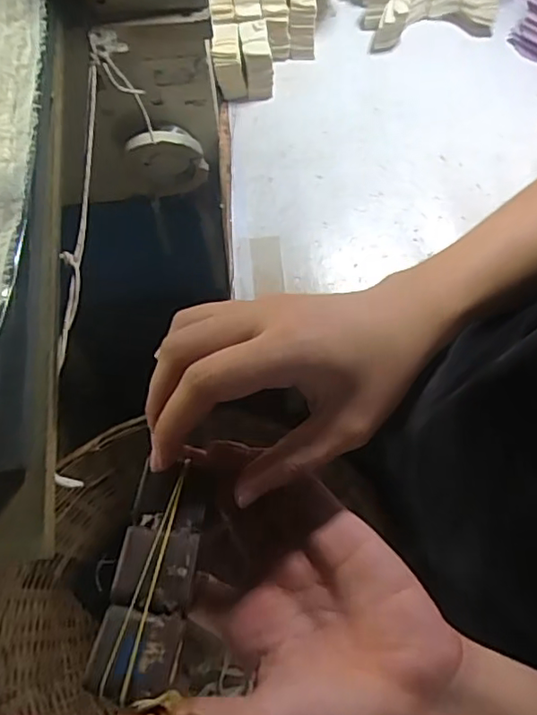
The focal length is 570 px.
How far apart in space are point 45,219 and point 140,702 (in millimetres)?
325

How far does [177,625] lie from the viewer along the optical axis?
0.25 meters

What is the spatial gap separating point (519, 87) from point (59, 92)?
1.996 ft

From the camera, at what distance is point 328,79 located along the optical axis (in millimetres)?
733

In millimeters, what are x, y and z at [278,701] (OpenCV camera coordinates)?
(5, 134, 247)

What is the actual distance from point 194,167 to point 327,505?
0.48m

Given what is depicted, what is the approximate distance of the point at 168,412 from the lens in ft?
0.86

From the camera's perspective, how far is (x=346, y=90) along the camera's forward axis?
728mm

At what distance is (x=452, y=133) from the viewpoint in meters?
0.71

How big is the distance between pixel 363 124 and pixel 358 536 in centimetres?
58.9

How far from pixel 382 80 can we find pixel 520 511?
0.63m

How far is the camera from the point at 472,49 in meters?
0.76

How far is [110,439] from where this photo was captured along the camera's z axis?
3.021 ft

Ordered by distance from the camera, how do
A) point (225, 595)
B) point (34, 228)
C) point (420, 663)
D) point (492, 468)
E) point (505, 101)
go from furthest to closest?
point (505, 101), point (34, 228), point (492, 468), point (225, 595), point (420, 663)

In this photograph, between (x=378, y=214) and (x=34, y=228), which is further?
(x=378, y=214)

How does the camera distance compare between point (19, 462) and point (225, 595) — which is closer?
point (225, 595)

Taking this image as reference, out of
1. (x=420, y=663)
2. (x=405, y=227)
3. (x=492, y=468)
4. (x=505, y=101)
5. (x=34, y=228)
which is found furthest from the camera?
(x=505, y=101)

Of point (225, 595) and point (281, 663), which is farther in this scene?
point (225, 595)

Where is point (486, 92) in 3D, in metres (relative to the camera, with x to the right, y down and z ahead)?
(0.302, -0.367, 0.737)

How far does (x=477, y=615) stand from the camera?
344 millimetres

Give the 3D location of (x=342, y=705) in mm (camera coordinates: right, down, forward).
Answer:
(30, 136, 246)

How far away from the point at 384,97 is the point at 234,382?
2.022 feet

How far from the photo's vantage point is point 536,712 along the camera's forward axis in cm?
26.2
